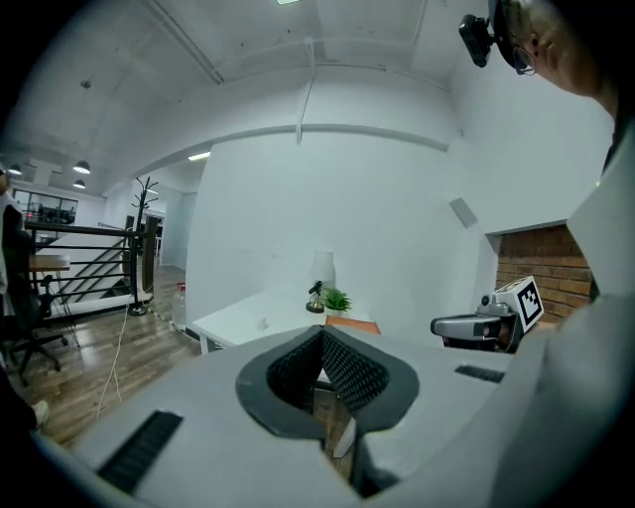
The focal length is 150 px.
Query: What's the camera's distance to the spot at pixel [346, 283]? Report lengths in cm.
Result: 100.6 centimetres
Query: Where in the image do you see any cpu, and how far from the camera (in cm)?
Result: This photo doesn't show any cpu.
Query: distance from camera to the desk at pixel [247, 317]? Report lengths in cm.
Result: 66.6 centimetres
